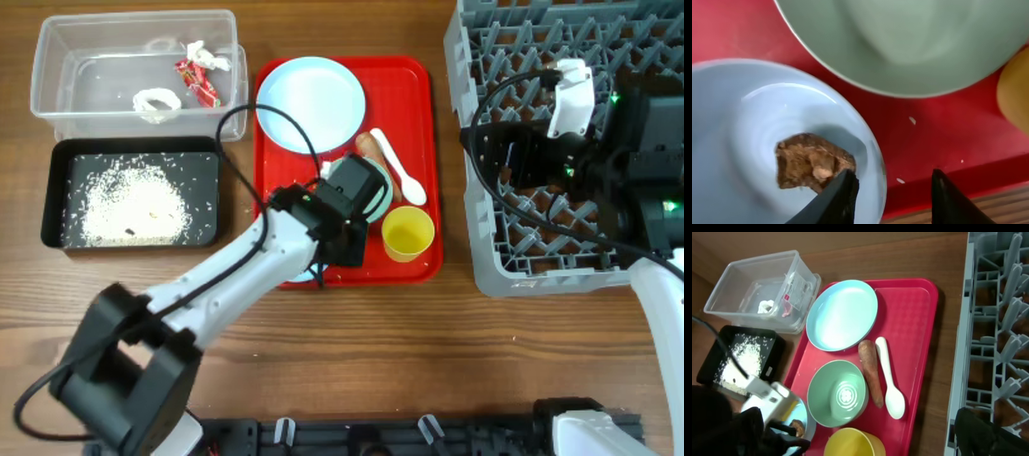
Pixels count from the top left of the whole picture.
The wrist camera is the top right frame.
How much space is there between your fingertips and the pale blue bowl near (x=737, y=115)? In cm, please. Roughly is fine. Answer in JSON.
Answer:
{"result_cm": 10}
